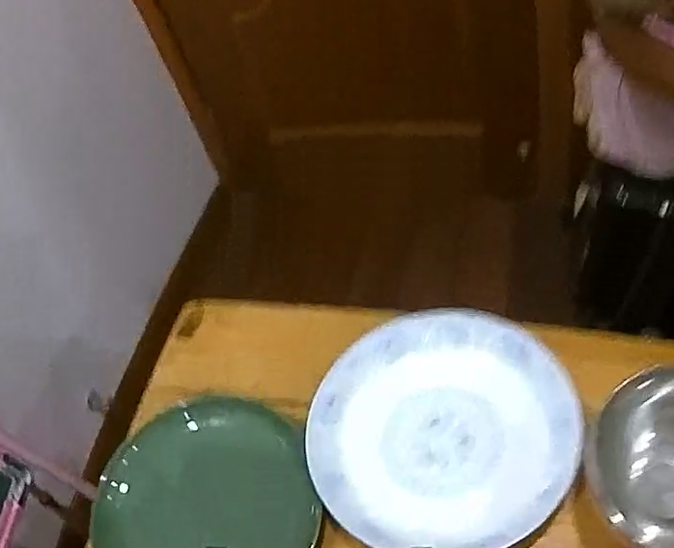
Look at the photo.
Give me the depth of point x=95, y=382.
115.2 centimeters
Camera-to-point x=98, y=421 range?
115.5 centimeters
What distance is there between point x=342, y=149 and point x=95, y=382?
79.4 centimeters
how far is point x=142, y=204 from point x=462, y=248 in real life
72.9 centimeters
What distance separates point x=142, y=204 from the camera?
128.3 centimeters
